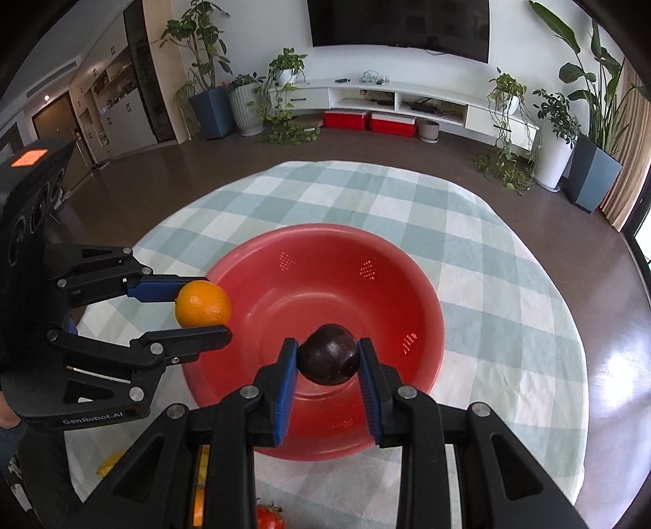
### open gripper how much for the dark purple plum? Answer in a sentence.
The physical width of the dark purple plum comes out to 0.03 m.

### Along the viewing direction, how far away is the bowl at (292,280)? Answer in a sentence.
The distance from the camera to the bowl at (292,280) comes out to 0.24 m.

